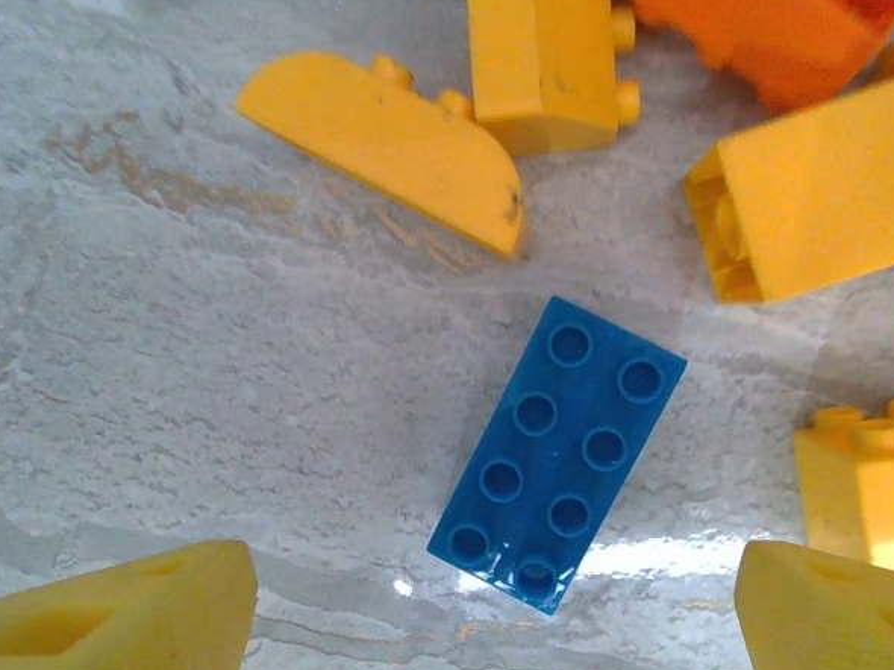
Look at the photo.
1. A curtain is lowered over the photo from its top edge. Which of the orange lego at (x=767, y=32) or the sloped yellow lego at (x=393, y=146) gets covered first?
the orange lego
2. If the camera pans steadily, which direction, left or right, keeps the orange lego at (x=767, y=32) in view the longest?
right
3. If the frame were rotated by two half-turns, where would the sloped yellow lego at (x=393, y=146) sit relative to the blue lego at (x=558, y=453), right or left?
left
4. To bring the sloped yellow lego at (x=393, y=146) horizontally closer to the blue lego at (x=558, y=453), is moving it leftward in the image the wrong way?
yes
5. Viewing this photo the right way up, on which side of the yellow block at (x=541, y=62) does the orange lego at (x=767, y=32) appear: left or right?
right
